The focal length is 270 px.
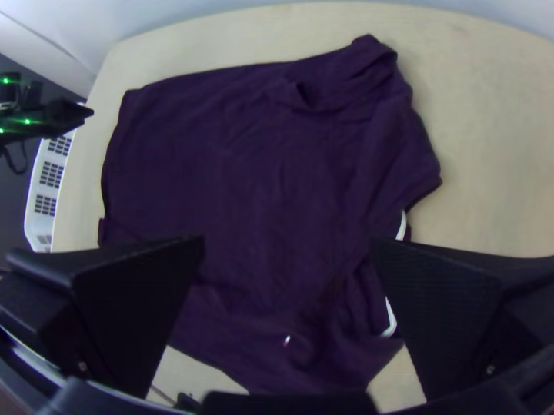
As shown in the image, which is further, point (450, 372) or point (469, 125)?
point (469, 125)

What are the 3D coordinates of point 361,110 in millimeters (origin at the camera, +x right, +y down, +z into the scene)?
(103, -118, 296)

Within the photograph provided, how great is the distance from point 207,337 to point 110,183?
0.359 m

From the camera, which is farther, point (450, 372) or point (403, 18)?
point (403, 18)

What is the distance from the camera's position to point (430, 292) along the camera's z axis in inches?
2.52

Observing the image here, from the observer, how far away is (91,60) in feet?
2.384

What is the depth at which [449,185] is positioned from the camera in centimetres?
25.7

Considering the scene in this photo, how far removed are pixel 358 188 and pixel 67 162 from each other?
2.551ft

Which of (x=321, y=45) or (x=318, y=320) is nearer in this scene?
(x=318, y=320)

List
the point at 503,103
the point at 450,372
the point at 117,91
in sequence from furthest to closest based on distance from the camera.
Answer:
1. the point at 117,91
2. the point at 503,103
3. the point at 450,372

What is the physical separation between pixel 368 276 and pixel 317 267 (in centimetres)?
5.9

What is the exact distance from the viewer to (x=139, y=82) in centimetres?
48.7

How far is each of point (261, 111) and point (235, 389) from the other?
0.415 metres

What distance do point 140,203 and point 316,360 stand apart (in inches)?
14.60

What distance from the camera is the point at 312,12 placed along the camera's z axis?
13.74 inches

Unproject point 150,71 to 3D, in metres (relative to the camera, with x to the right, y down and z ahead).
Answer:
(-0.285, -0.289, 0.478)

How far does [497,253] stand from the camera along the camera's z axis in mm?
226

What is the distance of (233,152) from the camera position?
0.358m

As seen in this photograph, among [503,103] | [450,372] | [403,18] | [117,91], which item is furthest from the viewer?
[117,91]

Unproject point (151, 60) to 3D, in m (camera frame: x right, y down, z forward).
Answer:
(-0.292, -0.324, 0.484)

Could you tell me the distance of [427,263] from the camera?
66mm

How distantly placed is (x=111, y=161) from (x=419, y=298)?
580mm

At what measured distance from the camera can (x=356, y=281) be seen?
10.95 inches
